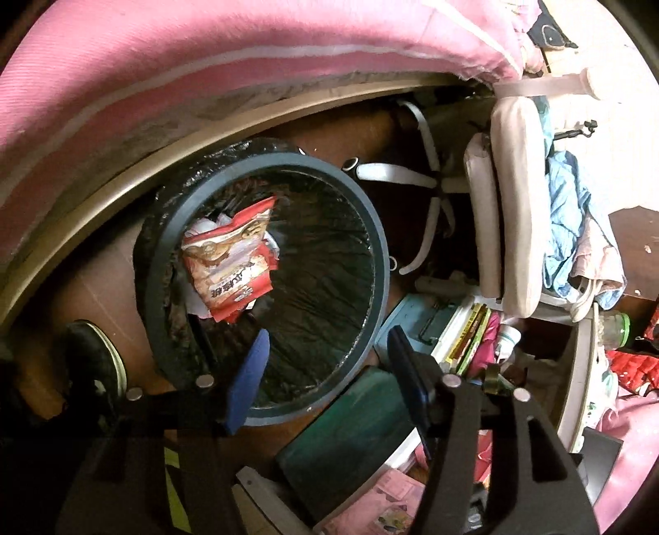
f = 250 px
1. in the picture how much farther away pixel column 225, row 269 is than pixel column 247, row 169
16.4 cm
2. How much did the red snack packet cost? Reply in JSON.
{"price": null, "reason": "can't tell from the photo"}
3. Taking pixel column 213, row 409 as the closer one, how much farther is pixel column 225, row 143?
15.1 cm
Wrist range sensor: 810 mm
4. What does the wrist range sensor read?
810 mm
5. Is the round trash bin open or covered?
Open, with no lid on
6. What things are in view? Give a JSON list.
["round bin", "black bin liner", "red packet", "pink bedding", "shoe", "blue cloth", "dark green box", "white straps", "black gripper"]
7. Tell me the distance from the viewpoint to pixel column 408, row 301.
89.0 cm
